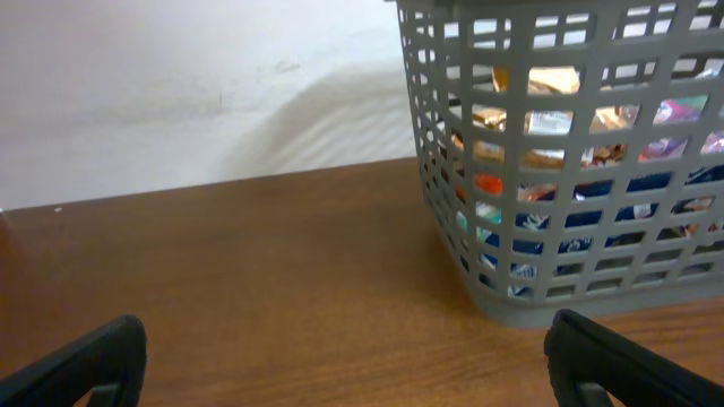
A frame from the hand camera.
Find the distance between the point at x=49, y=126 and the camera. Use millimeters. Format: JSON
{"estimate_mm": 549}
How big is the depth gap between the white wall near x=170, y=92 and the point at x=672, y=322, in millimeters? Format: JSON
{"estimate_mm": 246}
the depth at the container near x=454, y=170, in millimeters? Format: JSON
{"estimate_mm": 270}
